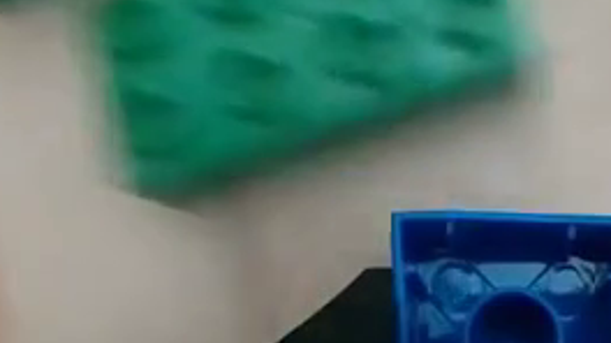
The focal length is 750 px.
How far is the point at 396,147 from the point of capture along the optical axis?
12.2cm

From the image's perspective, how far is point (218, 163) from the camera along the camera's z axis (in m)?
0.112

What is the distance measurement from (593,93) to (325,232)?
49 mm

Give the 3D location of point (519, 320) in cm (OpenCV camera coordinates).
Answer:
(2.7, 1.9, 9.1)

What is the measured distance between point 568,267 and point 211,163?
5.2 centimetres

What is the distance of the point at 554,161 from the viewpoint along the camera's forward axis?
115 millimetres

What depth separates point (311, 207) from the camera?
124 millimetres

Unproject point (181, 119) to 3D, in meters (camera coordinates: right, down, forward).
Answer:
(-0.017, -0.007, 0.111)

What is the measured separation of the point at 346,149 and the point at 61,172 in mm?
50

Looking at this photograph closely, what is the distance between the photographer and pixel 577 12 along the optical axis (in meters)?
0.119

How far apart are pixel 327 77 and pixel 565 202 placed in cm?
4.2

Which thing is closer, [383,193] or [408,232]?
[408,232]

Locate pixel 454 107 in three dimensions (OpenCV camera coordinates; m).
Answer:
(0.025, -0.010, 0.121)

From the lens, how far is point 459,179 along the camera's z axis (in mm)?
118

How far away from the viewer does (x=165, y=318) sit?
127 mm

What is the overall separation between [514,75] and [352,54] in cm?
2.9

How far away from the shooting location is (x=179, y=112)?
0.112 metres

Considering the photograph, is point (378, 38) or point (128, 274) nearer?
point (378, 38)

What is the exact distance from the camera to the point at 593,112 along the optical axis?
0.115m

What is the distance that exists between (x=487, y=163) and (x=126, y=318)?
0.209ft
